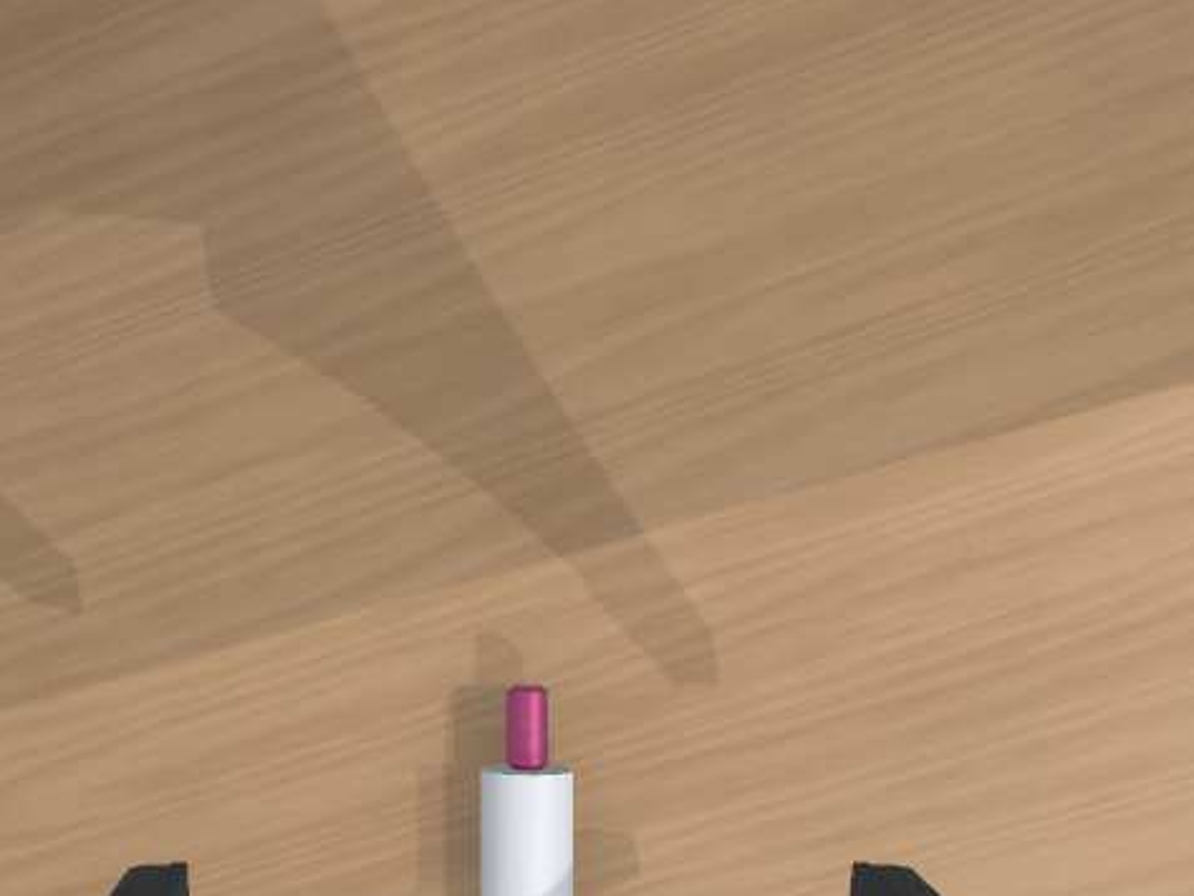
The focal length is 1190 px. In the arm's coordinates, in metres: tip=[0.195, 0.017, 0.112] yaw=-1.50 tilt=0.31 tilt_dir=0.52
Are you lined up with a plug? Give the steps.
Plug: at (526, 874)
Spot straight below the gripper: (530, 847)
Offset right in the picture ≈ -0.001 m
Offset up in the picture ≈ -0.004 m
Picture right, in the arm's axes = (cos(yaw), sin(yaw)) = (cos(-1.50), sin(-1.50)) = (0.071, -0.997)
Picture up, in the arm's axes = (-sin(yaw), cos(yaw)) = (0.997, 0.071)
Move = offset right * picture right + offset up * picture up = -0.001 * (0.071, -0.997) + (-0.004) * (0.997, 0.071) = (-0.004, 0.001) m
New position = tip + move = (0.195, 0.017) + (-0.004, 0.001) = (0.191, 0.018) m
Length of the move = sqrt((-0.004)^2 + 0.001^2) = 0.004 m
Lined up (within 0.02 m)? 0.004 < 0.02, so yes
